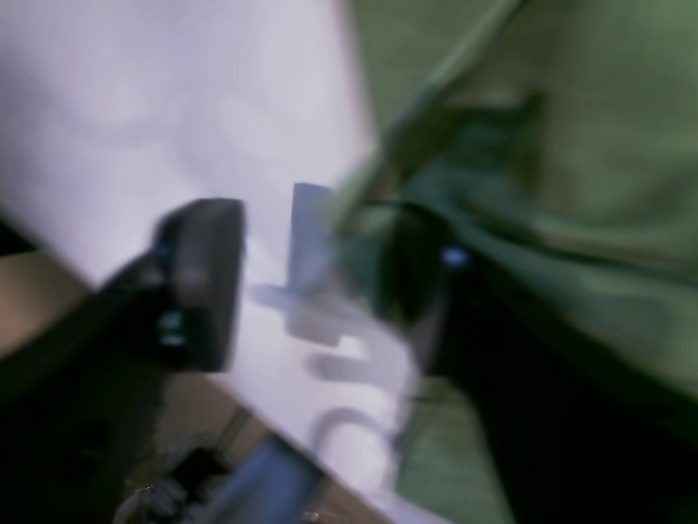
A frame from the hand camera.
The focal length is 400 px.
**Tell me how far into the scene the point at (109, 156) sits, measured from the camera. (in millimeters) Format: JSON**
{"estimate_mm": 218}

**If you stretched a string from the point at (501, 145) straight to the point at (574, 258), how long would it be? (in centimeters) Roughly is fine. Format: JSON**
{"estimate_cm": 4}

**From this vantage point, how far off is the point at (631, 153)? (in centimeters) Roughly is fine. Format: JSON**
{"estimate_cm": 12}

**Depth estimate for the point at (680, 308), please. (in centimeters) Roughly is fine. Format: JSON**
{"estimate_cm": 13}

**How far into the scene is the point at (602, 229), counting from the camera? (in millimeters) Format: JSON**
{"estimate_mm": 127}

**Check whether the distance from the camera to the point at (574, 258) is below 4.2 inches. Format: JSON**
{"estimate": false}

